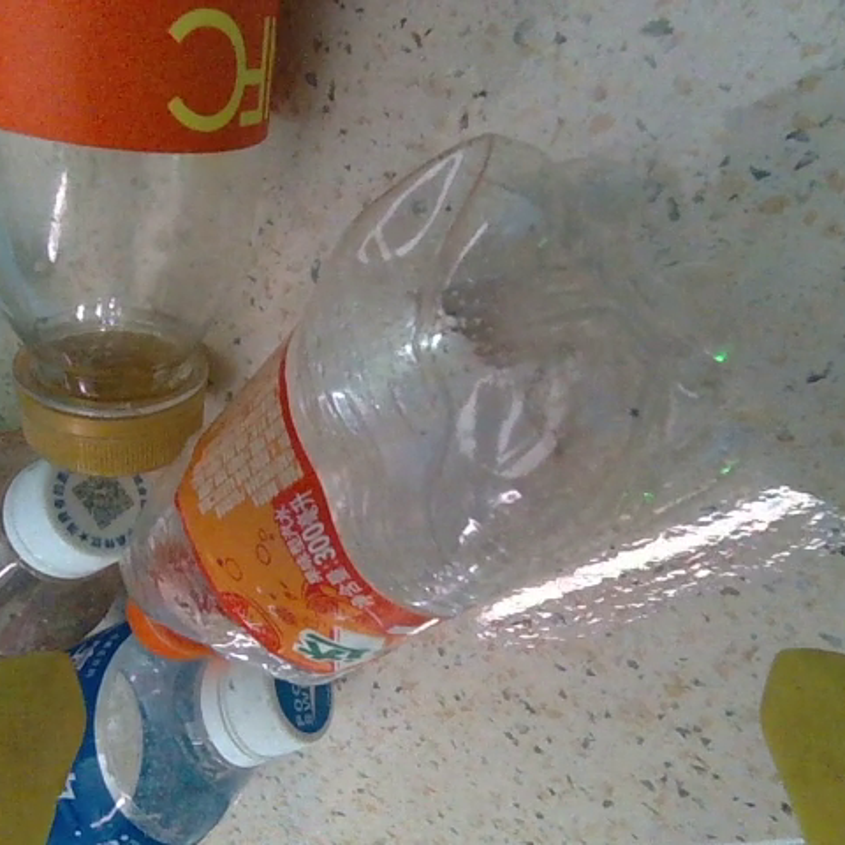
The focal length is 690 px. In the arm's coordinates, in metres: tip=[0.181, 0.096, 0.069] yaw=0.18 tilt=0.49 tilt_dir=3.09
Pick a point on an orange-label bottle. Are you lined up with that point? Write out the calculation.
Orange-label bottle: pixel (118, 74)
Where the gripper would land: (448, 646)
Error right in the image: about -0.052 m
Error up in the image: about 0.079 m
Image right, in the arm's axes = (cos(yaw), sin(yaw)) = (cos(0.18), sin(0.18)) = (0.984, 0.179)
Image up, in the arm's axes = (-sin(yaw), cos(yaw)) = (-0.179, 0.984)
Move = error right * image right + error up * image up = -0.052 * (0.984, 0.179) + 0.079 * (-0.179, 0.984) = (-0.065, 0.068) m
New position = tip + move = (0.181, 0.096) + (-0.065, 0.068) = (0.116, 0.164) m
Distance to move = sqrt((-0.065)^2 + 0.068^2) = 0.094 m
Lined up (within 0.02 m)? 0.094 >= 0.02, so no
